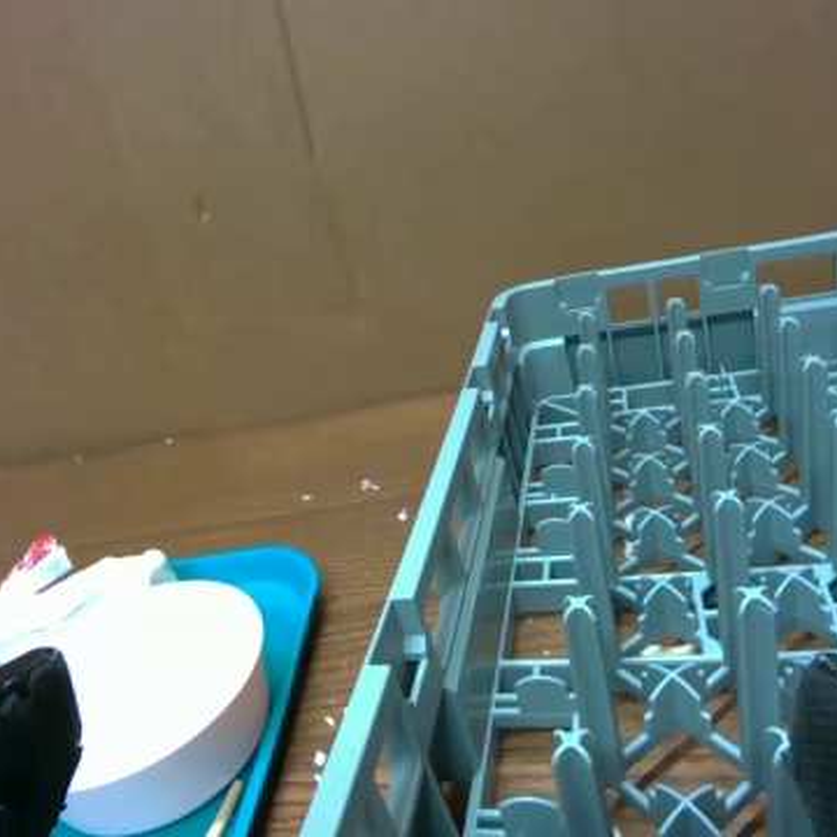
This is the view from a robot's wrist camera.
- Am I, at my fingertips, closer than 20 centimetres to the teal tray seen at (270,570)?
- No.
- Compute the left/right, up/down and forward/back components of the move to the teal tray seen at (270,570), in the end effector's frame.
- Left by 9.8 centimetres, down by 19.9 centimetres and forward by 29.7 centimetres.
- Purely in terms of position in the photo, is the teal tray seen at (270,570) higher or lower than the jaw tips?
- Higher.
